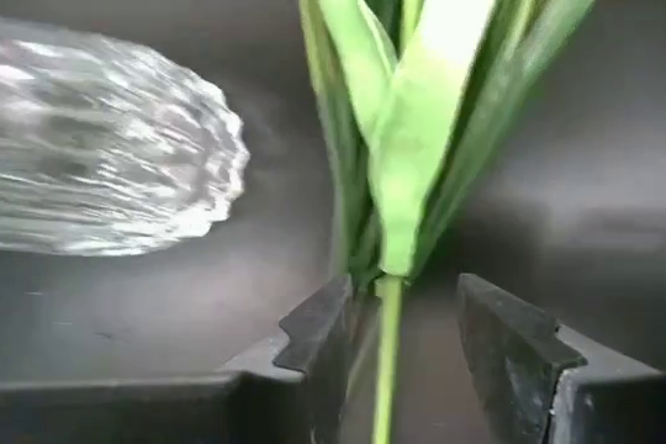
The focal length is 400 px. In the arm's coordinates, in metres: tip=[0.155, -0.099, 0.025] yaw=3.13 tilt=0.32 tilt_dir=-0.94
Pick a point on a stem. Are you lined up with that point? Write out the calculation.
Stem: at (390, 284)
Going straight down, the gripper lands at: (418, 275)
Error right in the image ~ -0.010 m
Error up in the image ~ -0.005 m
Image right, in the arm's axes = (cos(yaw), sin(yaw)) = (cos(3.13), sin(3.13)) = (-1.000, 0.012)
Image up, in the arm's axes = (-sin(yaw), cos(yaw)) = (-0.012, -1.000)
Move = error right * image right + error up * image up = -0.010 * (-1.000, 0.012) + (-0.005) * (-0.012, -1.000) = (0.010, 0.005) m
New position = tip + move = (0.155, -0.099) + (0.010, 0.005) = (0.165, -0.094) m
Length of the move = sqrt(0.010**2 + 0.005**2) = 0.011 m
Lined up (within 0.02 m)? 0.011 < 0.02, so yes
